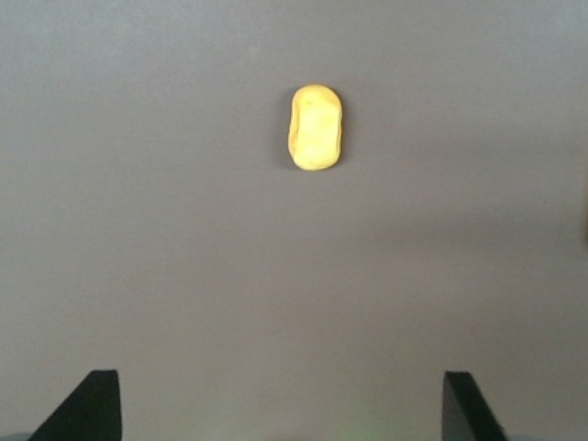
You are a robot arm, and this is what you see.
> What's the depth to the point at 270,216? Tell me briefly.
Along the camera's viewing axis, the point at 270,216 is 25.7 in out.
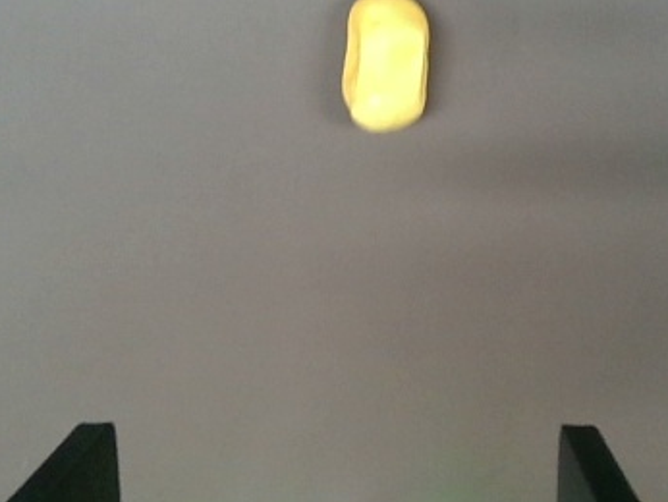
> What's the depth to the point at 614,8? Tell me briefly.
Along the camera's viewing axis, the point at 614,8 is 19.1 in out.
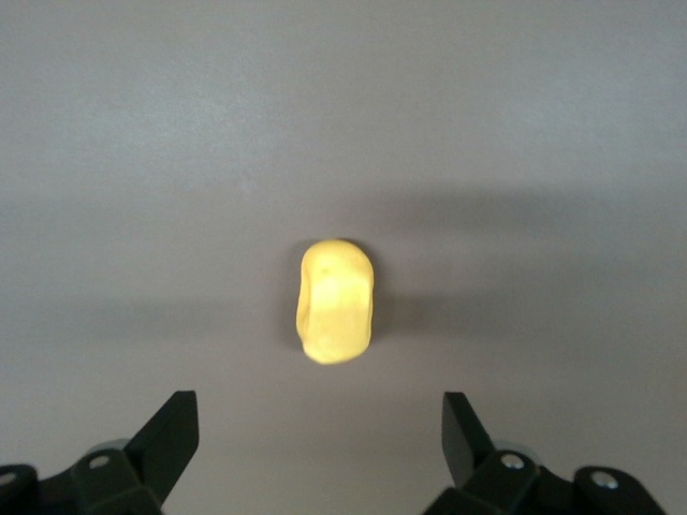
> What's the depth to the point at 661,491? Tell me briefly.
Along the camera's viewing axis, the point at 661,491 is 14.0 in out.
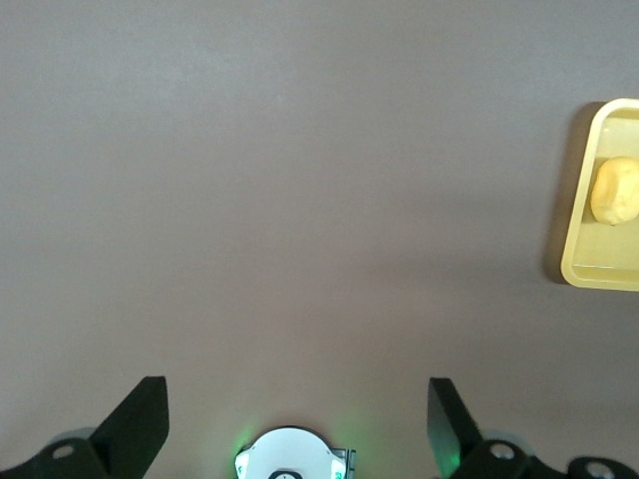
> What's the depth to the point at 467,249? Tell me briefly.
Along the camera's viewing axis, the point at 467,249 is 25.2 in out.
